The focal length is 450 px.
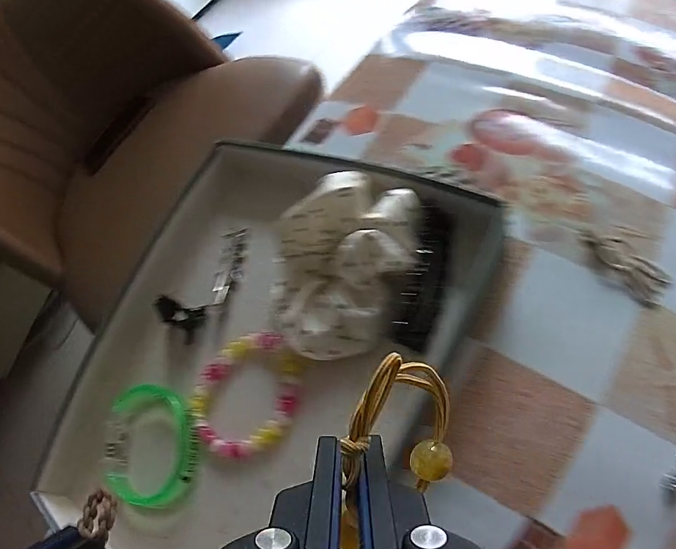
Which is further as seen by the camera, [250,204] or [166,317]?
[250,204]

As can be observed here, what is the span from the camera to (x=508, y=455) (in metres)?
0.187

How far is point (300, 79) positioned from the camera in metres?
0.591

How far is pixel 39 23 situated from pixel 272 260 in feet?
2.486

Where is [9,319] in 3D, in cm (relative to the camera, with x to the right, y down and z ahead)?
(-96.8, 9.5, 107.0)

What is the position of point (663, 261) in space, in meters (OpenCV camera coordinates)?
(0.176, -0.014, 0.198)

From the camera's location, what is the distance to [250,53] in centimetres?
154.2

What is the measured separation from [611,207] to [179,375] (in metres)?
0.281

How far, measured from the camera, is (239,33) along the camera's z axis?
5.460 feet

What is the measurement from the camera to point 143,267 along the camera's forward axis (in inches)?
11.33

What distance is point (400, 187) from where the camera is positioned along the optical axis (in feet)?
0.806

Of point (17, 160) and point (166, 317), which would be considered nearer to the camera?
point (166, 317)

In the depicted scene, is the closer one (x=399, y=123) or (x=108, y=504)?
(x=108, y=504)

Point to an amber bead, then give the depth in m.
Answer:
[431,457], 0.127 m

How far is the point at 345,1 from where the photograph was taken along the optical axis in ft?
4.910

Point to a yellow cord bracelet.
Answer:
[394, 393]

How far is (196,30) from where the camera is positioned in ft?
2.178

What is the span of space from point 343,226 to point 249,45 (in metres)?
1.646

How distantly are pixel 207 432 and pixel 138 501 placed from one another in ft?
0.223
